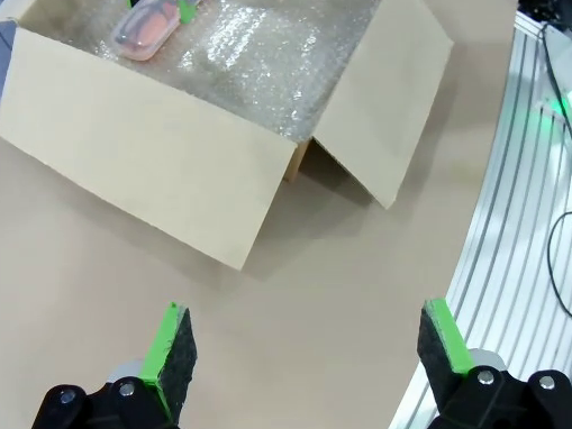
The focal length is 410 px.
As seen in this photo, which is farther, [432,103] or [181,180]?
[432,103]

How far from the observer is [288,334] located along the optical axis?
0.388 metres

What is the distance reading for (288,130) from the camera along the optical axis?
1.381ft

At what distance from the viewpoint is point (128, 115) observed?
347 millimetres

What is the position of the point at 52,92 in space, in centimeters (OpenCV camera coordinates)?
(-23.9, -12.3, 35.6)

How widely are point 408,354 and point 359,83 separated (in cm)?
27.3

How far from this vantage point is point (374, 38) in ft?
1.188

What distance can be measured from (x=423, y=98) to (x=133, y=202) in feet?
1.048

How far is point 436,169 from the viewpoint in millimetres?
444

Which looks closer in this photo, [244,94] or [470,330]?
[244,94]

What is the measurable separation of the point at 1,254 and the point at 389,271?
1.406ft

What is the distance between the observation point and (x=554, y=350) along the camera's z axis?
1.778 feet

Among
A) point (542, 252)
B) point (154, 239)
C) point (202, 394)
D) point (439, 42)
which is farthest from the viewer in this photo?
point (542, 252)

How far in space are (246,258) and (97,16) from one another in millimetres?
367

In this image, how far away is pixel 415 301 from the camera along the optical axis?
0.406 meters

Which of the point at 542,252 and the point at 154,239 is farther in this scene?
the point at 542,252

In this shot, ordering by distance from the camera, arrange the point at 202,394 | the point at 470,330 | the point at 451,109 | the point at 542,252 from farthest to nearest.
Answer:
the point at 542,252
the point at 470,330
the point at 451,109
the point at 202,394

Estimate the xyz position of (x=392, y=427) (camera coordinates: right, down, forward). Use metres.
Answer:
(0.148, 0.299, 0.503)

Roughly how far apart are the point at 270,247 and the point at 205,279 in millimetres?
72

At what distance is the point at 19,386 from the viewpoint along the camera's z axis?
1.136ft

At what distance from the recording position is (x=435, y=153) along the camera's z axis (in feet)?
1.473

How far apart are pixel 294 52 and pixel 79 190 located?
0.960ft

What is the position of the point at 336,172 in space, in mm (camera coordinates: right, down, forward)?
(54, -45, 433)
